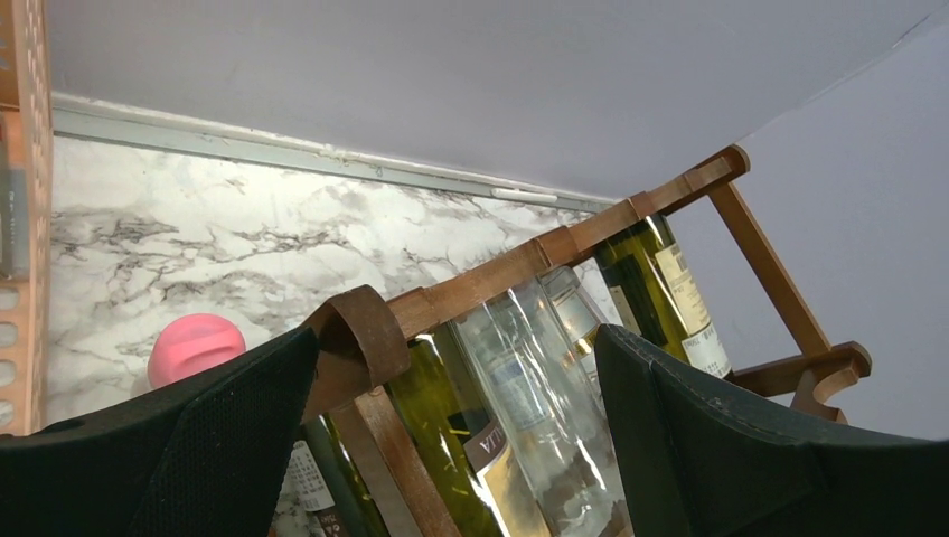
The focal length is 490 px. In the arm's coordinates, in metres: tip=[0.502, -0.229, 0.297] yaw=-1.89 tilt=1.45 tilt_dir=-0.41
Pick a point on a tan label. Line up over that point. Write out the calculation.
Tan label: at (670, 260)
Going straight down, the gripper lands at: (230, 467)
Offset right in the picture ≈ 0.281 m
Offset up in the picture ≈ 0.175 m
Picture right, in the arm's axes = (cos(yaw), sin(yaw)) = (cos(-1.89), sin(-1.89)) = (-0.314, -0.949)
Picture up, in the arm's axes = (-sin(yaw), cos(yaw)) = (0.949, -0.314)
Move = offset right × picture right + offset up × picture up = 0.281 × (-0.314, -0.949) + 0.175 × (0.949, -0.314) = (0.078, -0.322) m
Target = tip + move = (0.502, -0.229) + (0.078, -0.322) = (0.580, -0.551) m
Length of the move = √(0.078² + (-0.322)²) = 0.331 m
Already lined up (within 0.02 m)? 0.331 ≥ 0.02, so no
